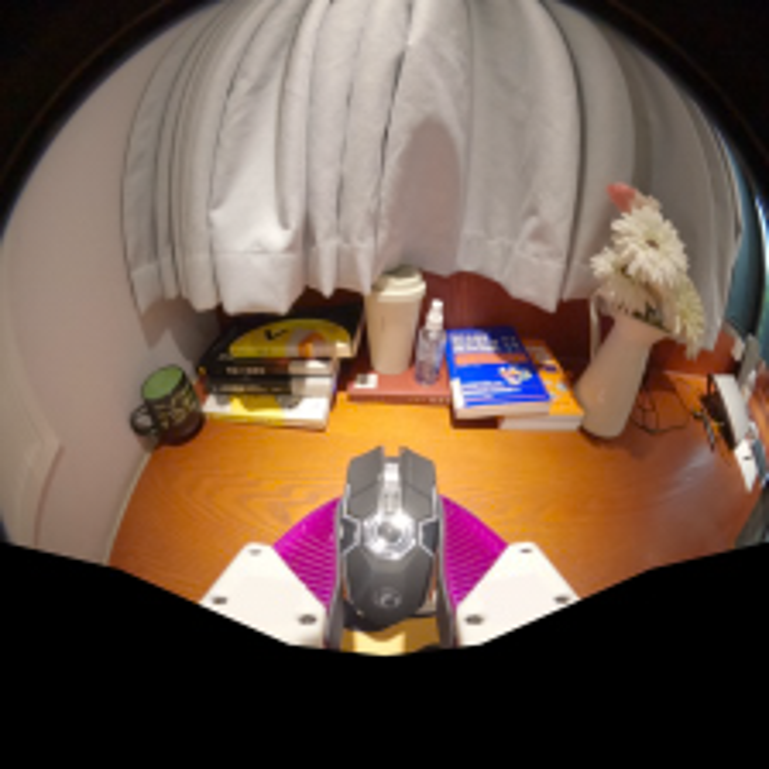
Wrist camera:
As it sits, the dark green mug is 10.0 centimeters tall.
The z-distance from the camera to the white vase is 37.9 centimeters.
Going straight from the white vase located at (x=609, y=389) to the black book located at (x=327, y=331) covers 46.6 centimeters.
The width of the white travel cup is 7.6 centimeters.
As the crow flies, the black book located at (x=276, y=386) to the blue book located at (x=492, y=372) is 33.9 centimeters.
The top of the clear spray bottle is 14.7 centimeters above the table.
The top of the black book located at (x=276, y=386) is 5.6 centimeters above the table.
